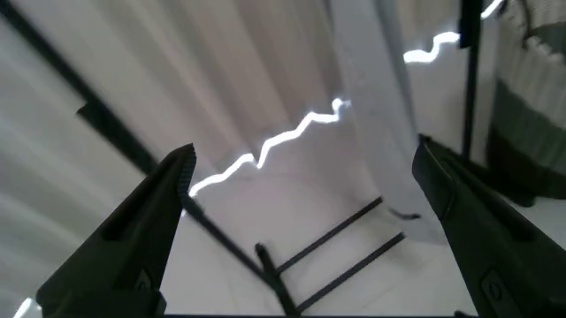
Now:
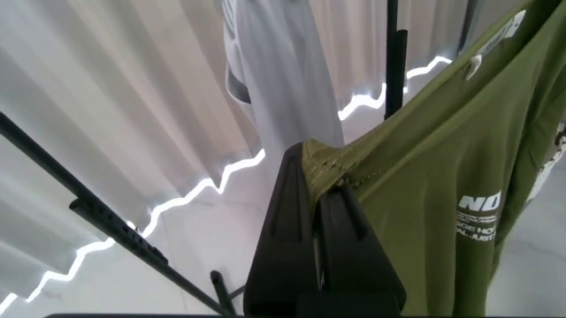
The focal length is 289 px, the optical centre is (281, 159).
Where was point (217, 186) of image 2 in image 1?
[256, 161]
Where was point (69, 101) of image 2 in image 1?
[97, 63]
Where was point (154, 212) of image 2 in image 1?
[192, 190]
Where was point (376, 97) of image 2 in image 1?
[428, 50]
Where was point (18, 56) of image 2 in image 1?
[43, 12]
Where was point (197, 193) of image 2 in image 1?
[235, 169]
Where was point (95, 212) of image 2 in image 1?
[110, 125]
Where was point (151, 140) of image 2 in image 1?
[184, 109]
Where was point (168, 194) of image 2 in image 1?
[205, 171]
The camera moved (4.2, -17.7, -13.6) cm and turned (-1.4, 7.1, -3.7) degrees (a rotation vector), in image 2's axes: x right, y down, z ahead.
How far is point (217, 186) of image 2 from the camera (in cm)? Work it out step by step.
In image 1: (256, 161)
Lens distortion: small
Corrected for the turn = (256, 161) rotated by (1.4, -7.1, 3.7) degrees = (220, 151)
Parallax in y = 151 - 186 = -35 px
Pixels from centre = 151 - 159 = -8 px
Depth = (focal length × move down - pixels from centre × move ahead) / parallax = (289 × (-17.7) - (-8) × (-13.6)) / (-35) = (-5115.3 - 108.8) / (-35) = -5224.1 / (-35) = 149.3 cm
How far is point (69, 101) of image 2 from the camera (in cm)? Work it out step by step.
In image 1: (97, 63)
Lens distortion: small
Corrected for the turn = (97, 63) rotated by (1.4, -7.1, 3.7) degrees = (48, 32)
Parallax in y = 32 - 101 = -69 px
Pixels from centre = 32 - 159 = -127 px
Depth = (focal length × move down - pixels from centre × move ahead) / parallax = (289 × (-17.7) - (-127) × (-13.6)) / (-69) = (-5115.3 - 1727.2) / (-69) = -6842.5 / (-69) = 99.2 cm
